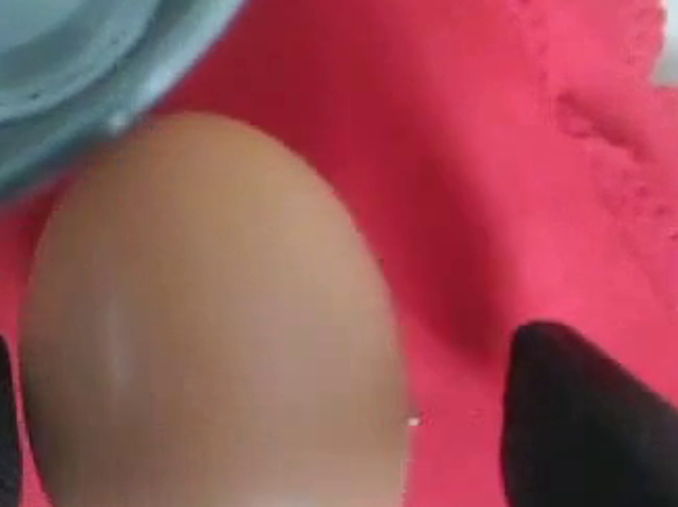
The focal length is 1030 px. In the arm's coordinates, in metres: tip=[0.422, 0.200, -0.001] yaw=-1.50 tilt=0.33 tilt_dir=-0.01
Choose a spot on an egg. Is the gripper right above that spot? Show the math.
Egg: at (207, 368)
Spot straight below the gripper: (259, 405)
Gap right in the image ≈ -0.007 m
Gap up in the image ≈ 0.011 m
Image right, in the arm's axes = (cos(yaw), sin(yaw)) = (cos(-1.50), sin(-1.50)) = (0.071, -0.997)
Image up, in the arm's axes = (-sin(yaw), cos(yaw)) = (0.997, 0.071)
Move = gap right × image right + gap up × image up = -0.007 × (0.071, -0.997) + 0.011 × (0.997, 0.071) = (0.010, 0.008) m
Goal = tip + move = (0.422, 0.200) + (0.010, 0.008) = (0.432, 0.208) m
Length of the move = √(0.010² + 0.008²) = 0.013 m
Lined up (within 0.02 m)? 0.013 < 0.02, so yes
